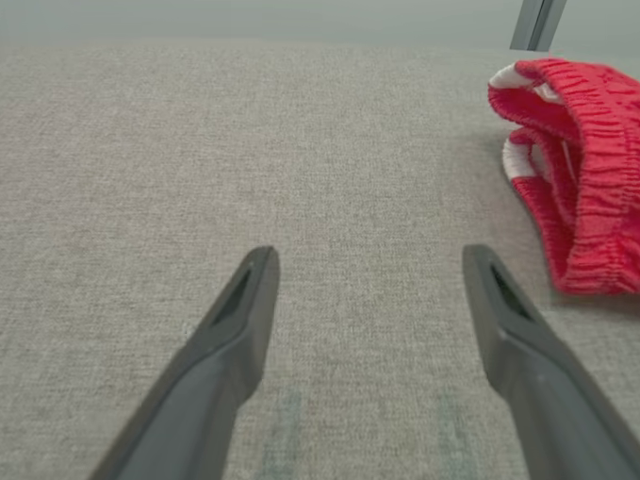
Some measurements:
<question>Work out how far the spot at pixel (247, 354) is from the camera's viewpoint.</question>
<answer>0.084 meters</answer>
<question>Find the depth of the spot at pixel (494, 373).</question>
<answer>0.080 meters</answer>
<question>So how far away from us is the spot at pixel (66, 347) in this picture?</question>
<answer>0.162 meters</answer>
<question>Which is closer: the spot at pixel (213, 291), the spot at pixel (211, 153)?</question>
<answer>The spot at pixel (213, 291)</answer>
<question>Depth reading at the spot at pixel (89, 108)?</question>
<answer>0.268 meters</answer>
